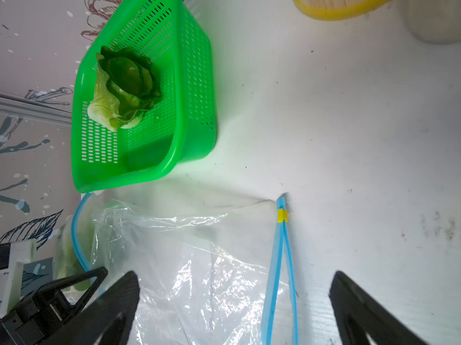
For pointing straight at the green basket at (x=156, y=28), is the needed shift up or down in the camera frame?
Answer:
Up
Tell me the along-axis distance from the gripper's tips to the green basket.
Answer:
~327 millimeters
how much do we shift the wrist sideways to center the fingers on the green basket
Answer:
133 millimeters left
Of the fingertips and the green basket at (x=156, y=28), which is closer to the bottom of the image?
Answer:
The fingertips
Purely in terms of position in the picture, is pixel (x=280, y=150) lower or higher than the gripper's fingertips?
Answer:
Higher
